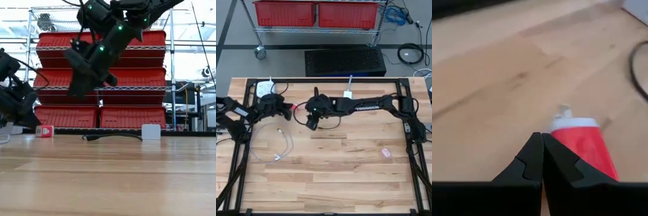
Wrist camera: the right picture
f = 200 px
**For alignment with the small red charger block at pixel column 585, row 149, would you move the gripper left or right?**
right

